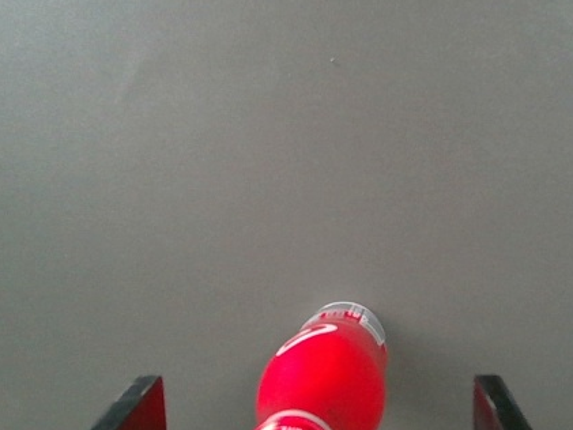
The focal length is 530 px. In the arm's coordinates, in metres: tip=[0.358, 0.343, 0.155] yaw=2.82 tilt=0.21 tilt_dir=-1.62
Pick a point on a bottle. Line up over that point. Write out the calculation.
Bottle: at (315, 421)
Where the gripper would land: (321, 368)
Offset right in the picture ≈ 0.001 m
Offset up in the picture ≈ -0.007 m
Picture right, in the arm's axes = (cos(yaw), sin(yaw)) = (cos(2.82), sin(2.82)) = (-0.949, 0.316)
Picture up, in the arm's axes = (-sin(yaw), cos(yaw)) = (-0.316, -0.949)
Move = offset right · picture right + offset up · picture up = 0.001 · (-0.949, 0.316) + (-0.007) · (-0.316, -0.949) = (0.001, 0.007) m
New position = tip + move = (0.358, 0.343) + (0.001, 0.007) = (0.359, 0.350) m
Distance to move = √(0.001² + 0.007²) = 0.007 m
Lined up to begin with (within 0.02 m)? 0.007 < 0.02, so yes
